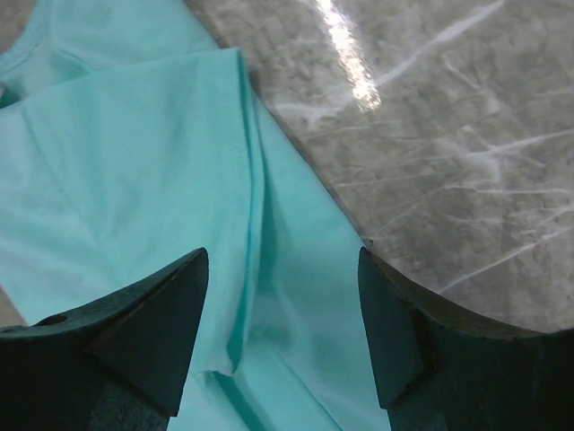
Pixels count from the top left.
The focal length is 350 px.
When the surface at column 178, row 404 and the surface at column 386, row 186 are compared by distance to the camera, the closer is the surface at column 178, row 404.
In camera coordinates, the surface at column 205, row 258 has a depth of 6 in.
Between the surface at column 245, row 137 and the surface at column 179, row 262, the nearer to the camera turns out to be the surface at column 179, row 262.
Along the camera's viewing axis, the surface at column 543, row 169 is 6 in out.
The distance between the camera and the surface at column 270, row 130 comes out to 7 in.
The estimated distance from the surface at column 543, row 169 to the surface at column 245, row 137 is 6 in.
